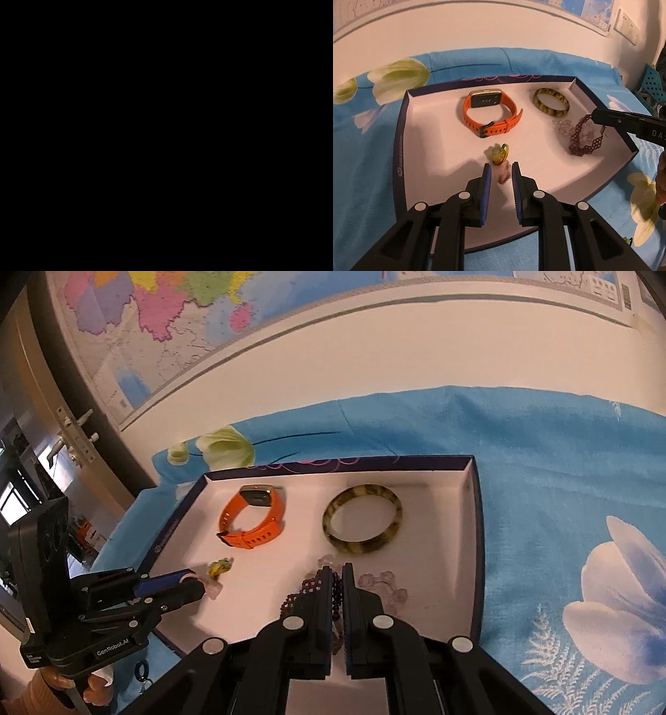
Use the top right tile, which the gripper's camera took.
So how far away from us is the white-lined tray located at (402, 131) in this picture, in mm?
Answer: 131 millimetres
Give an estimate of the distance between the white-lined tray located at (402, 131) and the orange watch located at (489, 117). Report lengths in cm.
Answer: 10.7 centimetres
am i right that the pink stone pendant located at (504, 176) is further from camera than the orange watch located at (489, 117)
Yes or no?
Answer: No
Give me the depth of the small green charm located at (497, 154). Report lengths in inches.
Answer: 5.6 inches
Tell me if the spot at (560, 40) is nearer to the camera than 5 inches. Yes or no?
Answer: No
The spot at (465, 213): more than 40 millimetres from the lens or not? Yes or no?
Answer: Yes
